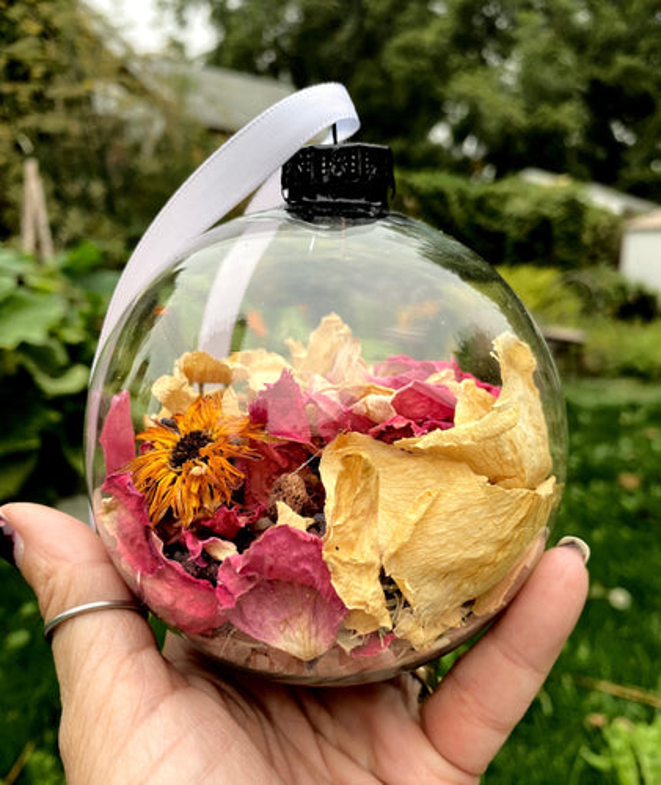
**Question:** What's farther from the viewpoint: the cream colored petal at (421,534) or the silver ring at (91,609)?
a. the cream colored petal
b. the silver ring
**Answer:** b

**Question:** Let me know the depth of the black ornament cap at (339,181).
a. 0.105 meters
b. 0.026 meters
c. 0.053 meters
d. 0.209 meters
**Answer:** d

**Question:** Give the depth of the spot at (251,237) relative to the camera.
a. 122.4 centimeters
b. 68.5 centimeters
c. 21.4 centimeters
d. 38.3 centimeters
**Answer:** c

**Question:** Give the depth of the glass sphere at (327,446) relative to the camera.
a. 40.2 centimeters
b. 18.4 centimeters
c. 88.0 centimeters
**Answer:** b

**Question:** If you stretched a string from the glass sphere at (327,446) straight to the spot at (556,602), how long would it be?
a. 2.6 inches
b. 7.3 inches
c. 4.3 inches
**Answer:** a

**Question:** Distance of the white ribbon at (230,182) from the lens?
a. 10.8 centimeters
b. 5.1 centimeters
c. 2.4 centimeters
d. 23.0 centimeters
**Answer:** d

